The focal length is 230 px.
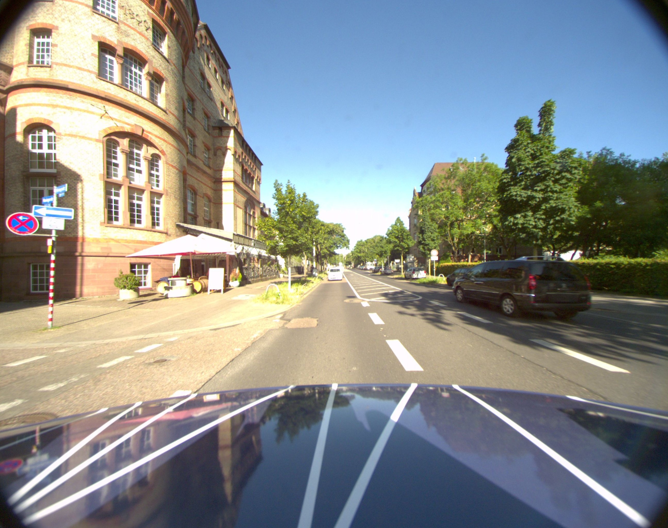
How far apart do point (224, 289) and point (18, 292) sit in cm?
955

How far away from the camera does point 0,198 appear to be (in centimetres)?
1214

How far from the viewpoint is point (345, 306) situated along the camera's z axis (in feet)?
32.3

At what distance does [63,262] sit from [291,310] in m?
12.3

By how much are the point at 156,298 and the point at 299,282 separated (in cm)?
914

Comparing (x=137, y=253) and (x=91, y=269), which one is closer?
(x=91, y=269)

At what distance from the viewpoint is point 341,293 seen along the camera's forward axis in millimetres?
14703

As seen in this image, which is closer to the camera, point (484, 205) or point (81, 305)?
point (81, 305)

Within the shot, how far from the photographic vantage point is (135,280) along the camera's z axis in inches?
456

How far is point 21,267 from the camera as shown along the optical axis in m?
11.6

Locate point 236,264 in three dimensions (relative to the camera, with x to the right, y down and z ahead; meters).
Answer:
(-6.58, -0.12, 15.60)

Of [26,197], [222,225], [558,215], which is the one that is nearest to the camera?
[558,215]

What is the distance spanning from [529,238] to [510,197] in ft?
6.40

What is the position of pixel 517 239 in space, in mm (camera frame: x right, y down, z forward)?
(8338, -1235, 10754)

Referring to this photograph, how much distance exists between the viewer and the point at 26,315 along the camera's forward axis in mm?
9012

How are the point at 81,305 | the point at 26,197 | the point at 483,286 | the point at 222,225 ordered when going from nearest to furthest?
the point at 483,286 → the point at 81,305 → the point at 26,197 → the point at 222,225

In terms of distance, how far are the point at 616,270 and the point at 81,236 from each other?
26.4 m

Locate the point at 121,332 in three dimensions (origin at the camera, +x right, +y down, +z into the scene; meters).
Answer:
(-6.06, 1.86, 6.64)

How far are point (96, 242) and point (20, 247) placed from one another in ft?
10.2

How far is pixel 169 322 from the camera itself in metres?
7.63

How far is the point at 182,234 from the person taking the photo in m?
16.6

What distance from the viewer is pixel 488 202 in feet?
106

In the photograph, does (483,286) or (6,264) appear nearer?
(483,286)
